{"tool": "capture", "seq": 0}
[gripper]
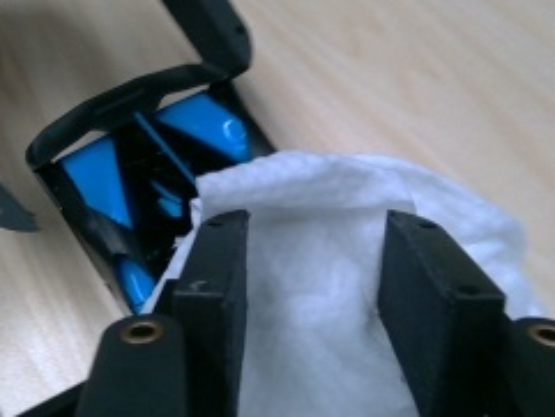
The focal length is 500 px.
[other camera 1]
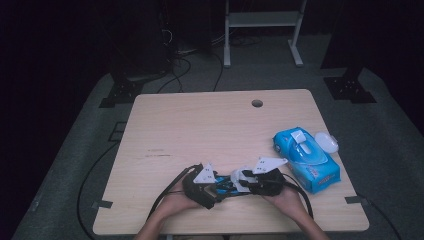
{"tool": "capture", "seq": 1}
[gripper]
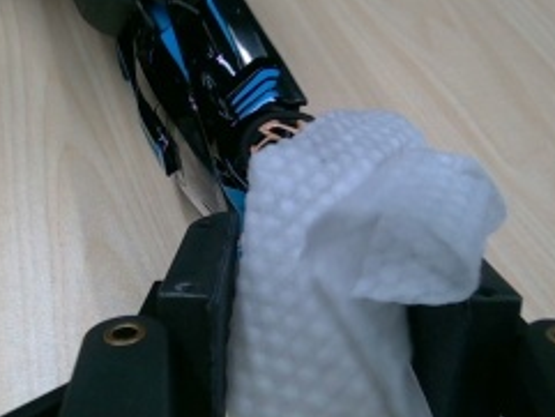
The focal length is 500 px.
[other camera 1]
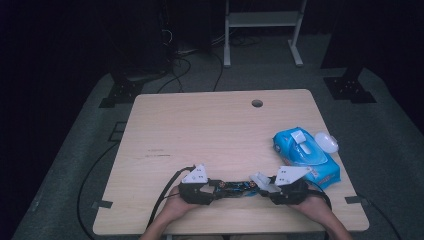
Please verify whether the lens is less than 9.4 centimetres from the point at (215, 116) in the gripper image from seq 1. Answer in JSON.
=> {"estimate": false}
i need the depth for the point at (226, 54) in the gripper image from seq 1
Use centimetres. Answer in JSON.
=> {"estimate_cm": 13.2}
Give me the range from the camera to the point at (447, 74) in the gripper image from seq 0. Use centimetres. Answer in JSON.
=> {"estimate_cm": 21.8}
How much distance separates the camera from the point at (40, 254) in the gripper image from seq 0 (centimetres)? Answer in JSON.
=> {"estimate_cm": 16.0}
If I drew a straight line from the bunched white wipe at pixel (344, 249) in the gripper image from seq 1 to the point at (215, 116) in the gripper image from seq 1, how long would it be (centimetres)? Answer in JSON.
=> {"estimate_cm": 5.7}
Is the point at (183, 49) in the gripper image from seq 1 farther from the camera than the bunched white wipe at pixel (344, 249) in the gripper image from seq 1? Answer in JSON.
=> {"estimate": true}
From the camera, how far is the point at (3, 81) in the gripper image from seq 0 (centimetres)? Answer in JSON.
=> {"estimate_cm": 20.5}
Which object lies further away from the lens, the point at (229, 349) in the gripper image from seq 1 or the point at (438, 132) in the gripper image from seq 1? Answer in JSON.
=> {"estimate": "point at (438, 132) in the gripper image from seq 1"}
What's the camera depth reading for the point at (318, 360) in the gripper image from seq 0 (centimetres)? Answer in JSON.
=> {"estimate_cm": 9.7}
